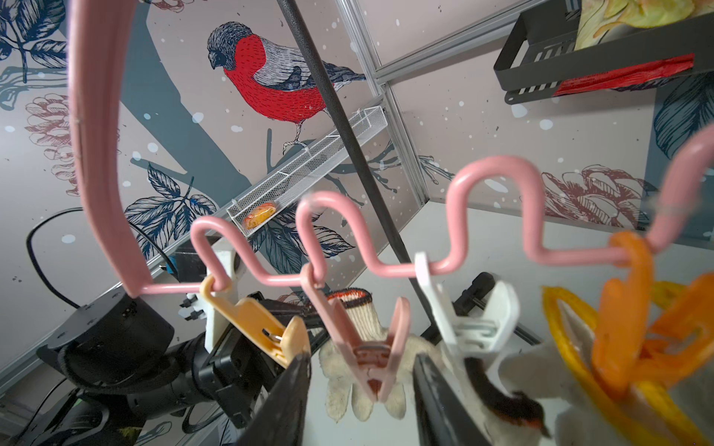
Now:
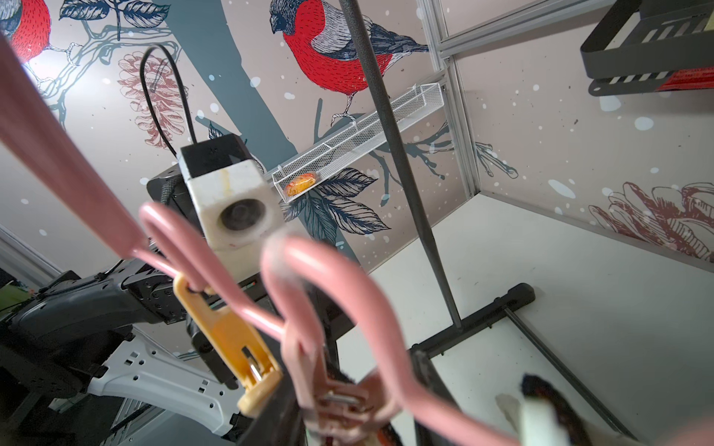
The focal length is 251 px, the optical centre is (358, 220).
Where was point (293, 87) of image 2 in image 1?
[239, 120]
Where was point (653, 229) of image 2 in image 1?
[569, 207]
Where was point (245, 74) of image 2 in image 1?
[185, 110]
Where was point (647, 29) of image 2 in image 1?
[536, 52]
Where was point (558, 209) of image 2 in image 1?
[496, 203]
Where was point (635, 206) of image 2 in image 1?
[553, 190]
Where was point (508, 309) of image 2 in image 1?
[476, 298]
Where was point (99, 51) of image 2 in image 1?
[1, 95]
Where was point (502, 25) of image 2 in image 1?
[426, 53]
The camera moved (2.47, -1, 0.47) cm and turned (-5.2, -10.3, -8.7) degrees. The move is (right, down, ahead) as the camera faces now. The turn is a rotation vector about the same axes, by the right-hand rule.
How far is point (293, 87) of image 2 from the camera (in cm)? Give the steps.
In image 1: (239, 120)
Lens distortion: small, but non-square pixels can throw off triangulation
Depth by eye ≈ 59.4 cm
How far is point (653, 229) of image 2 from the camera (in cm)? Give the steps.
In image 1: (569, 207)
Lens distortion: small
Without the rotation = (569, 207) rotated by (5.2, 10.3, 8.7) degrees = (663, 222)
Parallax in x = 663 − 653 = 10 px
Pixels from centre = 663 − 358 = 305 px
Depth = (focal length × move right − pixels from centre × move ahead) / parallax = (251 × 2.47 − 305 × 0.47) / 10 = (619.97 − 143.35) / 10 = 476.62 / 10 = 47.7 cm
